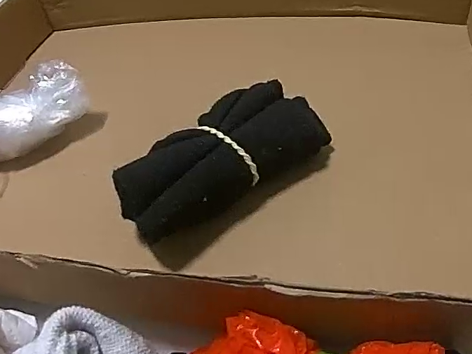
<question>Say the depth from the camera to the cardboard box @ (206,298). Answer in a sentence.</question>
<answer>From the viewpoint of this photo, the cardboard box @ (206,298) is 14.8 cm away.</answer>
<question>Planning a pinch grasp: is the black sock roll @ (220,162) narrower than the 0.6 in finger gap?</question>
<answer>Nope.</answer>
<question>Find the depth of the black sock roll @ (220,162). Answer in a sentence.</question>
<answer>Seen from the camera, the black sock roll @ (220,162) lies at a depth of 19.1 cm.</answer>
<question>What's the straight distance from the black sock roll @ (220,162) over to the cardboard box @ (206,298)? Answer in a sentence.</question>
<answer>The actual distance between the black sock roll @ (220,162) and the cardboard box @ (206,298) is close to 6.3 cm.</answer>
